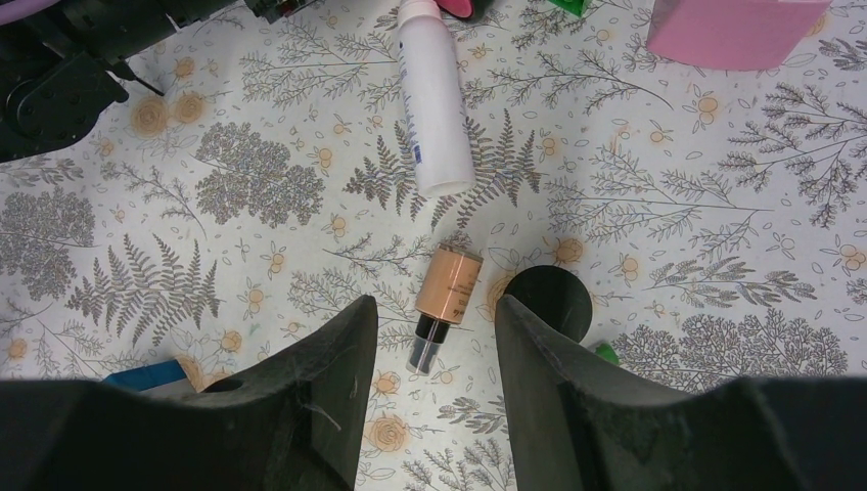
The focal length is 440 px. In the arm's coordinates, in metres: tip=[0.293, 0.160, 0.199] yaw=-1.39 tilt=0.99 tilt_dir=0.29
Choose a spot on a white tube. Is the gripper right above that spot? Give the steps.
White tube: pixel (425, 43)
Where the gripper would land: (483, 299)
Gap right in the picture ≈ -0.034 m
Gap up in the picture ≈ 0.185 m
Picture right, in the arm's axes = (cos(yaw), sin(yaw)) = (cos(-1.39), sin(-1.39)) = (0.180, -0.984)
Picture up, in the arm's axes = (-sin(yaw), cos(yaw)) = (0.984, 0.180)
Move = gap right × picture right + gap up × picture up = -0.034 × (0.180, -0.984) + 0.185 × (0.984, 0.180) = (0.176, 0.067) m
New position = tip + move = (0.293, 0.160) + (0.176, 0.067) = (0.469, 0.227) m
Distance to move = √(0.176² + 0.067²) = 0.188 m
Lined up (within 0.02 m)? 0.188 ≥ 0.02, so no
